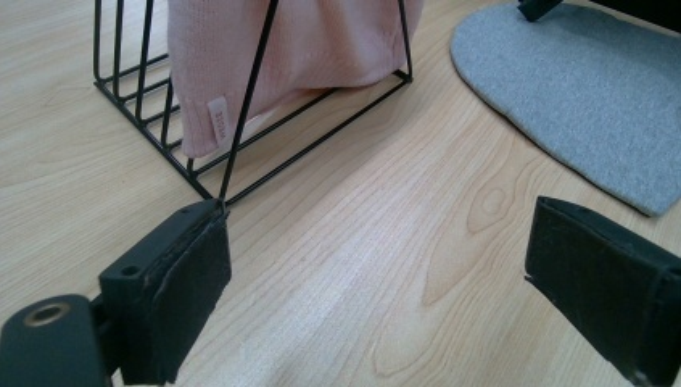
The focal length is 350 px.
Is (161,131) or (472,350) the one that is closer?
(472,350)

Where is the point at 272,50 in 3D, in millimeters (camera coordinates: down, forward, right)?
(-77, 188, -36)

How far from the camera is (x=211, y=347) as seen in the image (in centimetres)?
16.5

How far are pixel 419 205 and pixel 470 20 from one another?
0.244 m

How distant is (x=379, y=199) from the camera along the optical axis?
0.222 m

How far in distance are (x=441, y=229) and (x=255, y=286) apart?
0.113 metres

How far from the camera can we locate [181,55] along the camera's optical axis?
0.158m

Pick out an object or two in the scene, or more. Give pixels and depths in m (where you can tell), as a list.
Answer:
- pink hat (280, 49): 0.190 m
- wire rack (237, 144)

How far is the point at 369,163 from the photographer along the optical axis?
0.785 feet

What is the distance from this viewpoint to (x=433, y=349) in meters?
0.171

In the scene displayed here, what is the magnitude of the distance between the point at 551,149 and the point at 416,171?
0.105m

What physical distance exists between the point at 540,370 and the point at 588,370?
0.080 feet

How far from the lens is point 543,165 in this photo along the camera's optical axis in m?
0.250

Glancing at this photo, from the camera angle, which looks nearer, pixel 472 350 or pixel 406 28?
pixel 472 350

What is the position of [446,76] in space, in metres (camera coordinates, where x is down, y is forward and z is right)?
(-0.102, 0.304, 0.093)

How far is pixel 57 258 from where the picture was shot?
0.605 ft

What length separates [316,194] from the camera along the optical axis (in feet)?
0.726
